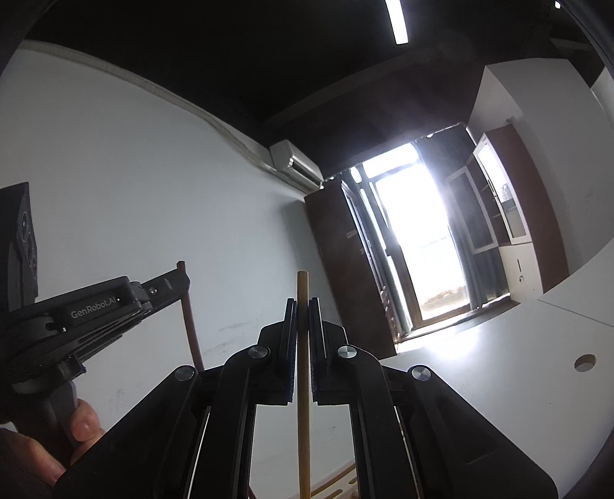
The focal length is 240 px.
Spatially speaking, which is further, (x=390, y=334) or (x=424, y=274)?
(x=424, y=274)

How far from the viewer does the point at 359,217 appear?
2525mm

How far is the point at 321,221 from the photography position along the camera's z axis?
2.272 metres

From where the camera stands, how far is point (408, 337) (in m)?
2.639

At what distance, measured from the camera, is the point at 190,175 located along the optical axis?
105.2 centimetres

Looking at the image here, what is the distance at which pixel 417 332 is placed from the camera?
2696 mm

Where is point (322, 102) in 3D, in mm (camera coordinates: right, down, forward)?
(160, -1530, 2108)

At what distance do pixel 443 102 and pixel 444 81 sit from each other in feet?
1.085

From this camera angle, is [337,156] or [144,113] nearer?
[144,113]

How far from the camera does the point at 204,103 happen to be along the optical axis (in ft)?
4.342

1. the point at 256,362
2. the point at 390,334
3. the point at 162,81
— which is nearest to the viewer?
the point at 256,362

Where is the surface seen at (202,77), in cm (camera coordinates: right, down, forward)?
(-81.2, -132.7, 132.5)

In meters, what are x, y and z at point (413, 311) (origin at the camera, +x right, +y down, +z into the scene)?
(1.436, 0.845, 2.896)

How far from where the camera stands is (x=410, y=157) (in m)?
2.922

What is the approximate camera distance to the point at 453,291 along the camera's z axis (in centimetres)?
269.8

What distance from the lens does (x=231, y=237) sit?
121.3 centimetres

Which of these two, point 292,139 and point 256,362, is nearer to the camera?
point 256,362

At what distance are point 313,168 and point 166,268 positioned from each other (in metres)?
2.053

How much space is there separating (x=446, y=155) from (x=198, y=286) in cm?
316.6

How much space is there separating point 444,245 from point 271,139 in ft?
8.158

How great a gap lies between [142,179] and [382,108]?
2556 millimetres

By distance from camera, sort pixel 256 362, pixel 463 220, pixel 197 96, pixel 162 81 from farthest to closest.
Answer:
pixel 463 220, pixel 197 96, pixel 162 81, pixel 256 362

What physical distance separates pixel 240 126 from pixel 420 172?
7.925ft
